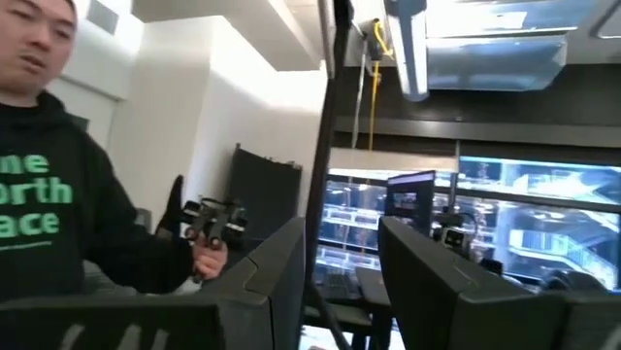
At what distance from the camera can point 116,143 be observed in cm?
341.5

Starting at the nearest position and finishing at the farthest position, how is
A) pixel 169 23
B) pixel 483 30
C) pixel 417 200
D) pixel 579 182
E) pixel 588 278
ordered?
pixel 417 200, pixel 483 30, pixel 588 278, pixel 579 182, pixel 169 23

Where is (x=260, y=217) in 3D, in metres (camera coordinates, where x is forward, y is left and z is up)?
(3.577, 0.644, -0.464)

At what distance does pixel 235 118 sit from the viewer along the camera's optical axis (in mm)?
3574

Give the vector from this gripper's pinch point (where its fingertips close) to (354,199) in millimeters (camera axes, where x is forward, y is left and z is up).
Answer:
(3648, -429, -262)

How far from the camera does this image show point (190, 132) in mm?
3150

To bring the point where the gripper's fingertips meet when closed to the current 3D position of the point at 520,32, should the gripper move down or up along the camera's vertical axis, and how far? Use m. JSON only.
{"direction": "up", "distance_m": 1.073}

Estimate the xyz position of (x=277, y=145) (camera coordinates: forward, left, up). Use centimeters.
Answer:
(392.8, 49.0, 38.0)

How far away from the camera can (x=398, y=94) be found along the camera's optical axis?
3810mm

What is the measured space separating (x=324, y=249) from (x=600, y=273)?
2734mm

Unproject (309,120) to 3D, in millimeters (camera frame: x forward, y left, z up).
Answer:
(3877, 104, 684)

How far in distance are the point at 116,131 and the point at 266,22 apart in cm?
201.6

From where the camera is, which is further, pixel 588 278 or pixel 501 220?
pixel 501 220

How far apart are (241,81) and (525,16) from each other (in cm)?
271.7

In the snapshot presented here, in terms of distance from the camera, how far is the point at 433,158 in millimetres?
3627

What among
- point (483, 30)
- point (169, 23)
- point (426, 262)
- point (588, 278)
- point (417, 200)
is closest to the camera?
point (426, 262)

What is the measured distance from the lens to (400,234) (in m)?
0.089

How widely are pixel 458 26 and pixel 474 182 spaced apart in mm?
1785

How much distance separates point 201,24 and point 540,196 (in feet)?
13.285

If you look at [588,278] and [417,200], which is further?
[588,278]

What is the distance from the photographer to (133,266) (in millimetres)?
789

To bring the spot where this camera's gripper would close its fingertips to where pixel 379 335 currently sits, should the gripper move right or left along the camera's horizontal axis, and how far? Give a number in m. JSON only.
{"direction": "right", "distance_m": 0.215}

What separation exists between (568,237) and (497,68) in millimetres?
1850

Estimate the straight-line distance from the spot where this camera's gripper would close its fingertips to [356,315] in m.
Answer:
1.205

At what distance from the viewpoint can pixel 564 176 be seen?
128.13 inches

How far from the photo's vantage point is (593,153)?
10.489ft
